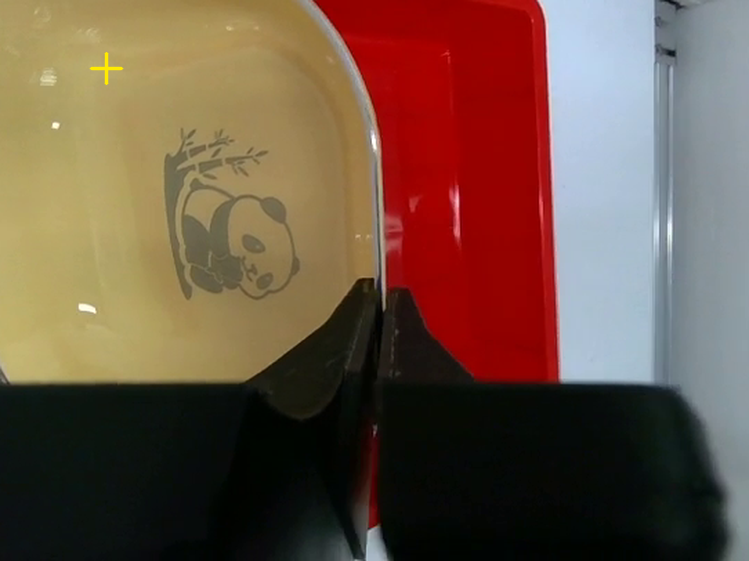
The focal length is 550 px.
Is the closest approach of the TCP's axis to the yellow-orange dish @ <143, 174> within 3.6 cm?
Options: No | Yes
No
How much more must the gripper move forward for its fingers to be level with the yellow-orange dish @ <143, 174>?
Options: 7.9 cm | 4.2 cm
4.2 cm
